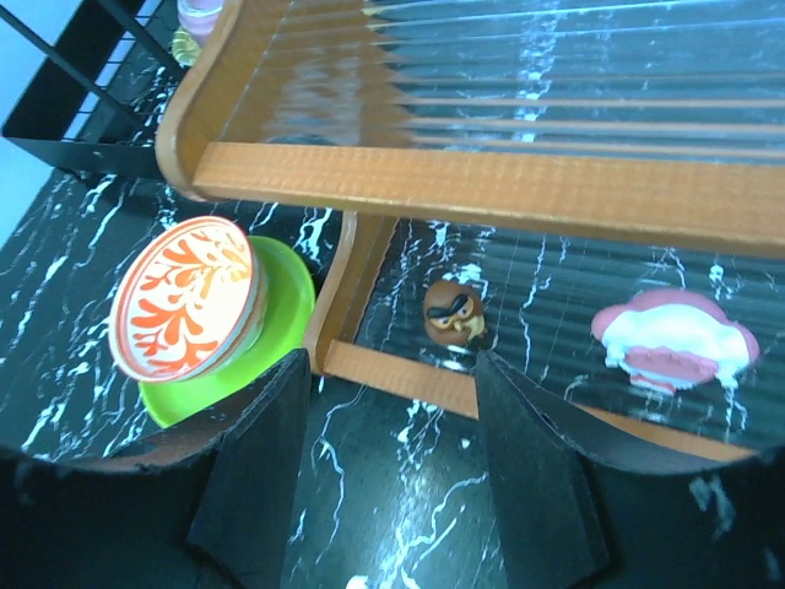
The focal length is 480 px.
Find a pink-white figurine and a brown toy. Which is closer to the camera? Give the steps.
Pink-white figurine: pixel (671, 336), depth ≈ 17.9 cm
Brown toy: pixel (454, 306), depth ≈ 23.0 cm
Depths: 17.9 < 23.0
Closer: pink-white figurine
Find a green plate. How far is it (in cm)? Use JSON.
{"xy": [169, 401], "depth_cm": 33.8}
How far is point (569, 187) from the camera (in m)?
0.126
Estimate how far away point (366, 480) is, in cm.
27.8
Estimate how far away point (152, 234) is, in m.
0.439
